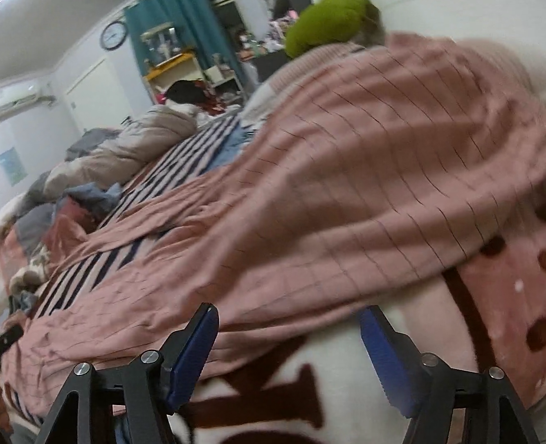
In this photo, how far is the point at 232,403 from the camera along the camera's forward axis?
11.1 cm

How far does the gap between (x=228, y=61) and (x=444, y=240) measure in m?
2.979

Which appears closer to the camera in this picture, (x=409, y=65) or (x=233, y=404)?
(x=233, y=404)

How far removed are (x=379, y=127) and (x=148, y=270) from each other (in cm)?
26.6

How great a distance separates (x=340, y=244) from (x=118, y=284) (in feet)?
0.884

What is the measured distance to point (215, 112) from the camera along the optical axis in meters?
1.990

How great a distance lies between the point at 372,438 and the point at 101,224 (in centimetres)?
77.7

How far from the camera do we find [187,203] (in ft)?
1.107

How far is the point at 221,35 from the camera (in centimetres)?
223.8

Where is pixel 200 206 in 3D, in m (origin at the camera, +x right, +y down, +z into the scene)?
(-0.086, -0.020, 0.292)

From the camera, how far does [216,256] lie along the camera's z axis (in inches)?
6.62

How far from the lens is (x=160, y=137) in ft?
3.609

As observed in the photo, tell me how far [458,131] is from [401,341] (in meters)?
0.137

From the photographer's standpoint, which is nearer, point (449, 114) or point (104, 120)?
point (449, 114)

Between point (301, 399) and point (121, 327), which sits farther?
point (121, 327)

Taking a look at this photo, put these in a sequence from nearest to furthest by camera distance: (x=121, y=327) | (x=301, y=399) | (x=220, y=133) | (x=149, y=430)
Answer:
1. (x=149, y=430)
2. (x=301, y=399)
3. (x=121, y=327)
4. (x=220, y=133)

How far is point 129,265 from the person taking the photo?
292mm

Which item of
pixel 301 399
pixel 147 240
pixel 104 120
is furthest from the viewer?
pixel 104 120

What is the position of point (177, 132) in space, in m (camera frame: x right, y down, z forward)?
(-0.495, -0.465, 1.179)

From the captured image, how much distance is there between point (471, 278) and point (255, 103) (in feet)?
2.639

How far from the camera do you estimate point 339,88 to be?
171 mm

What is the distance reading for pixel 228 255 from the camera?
162 millimetres

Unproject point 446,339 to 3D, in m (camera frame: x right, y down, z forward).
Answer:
(0.080, 0.053, 0.087)
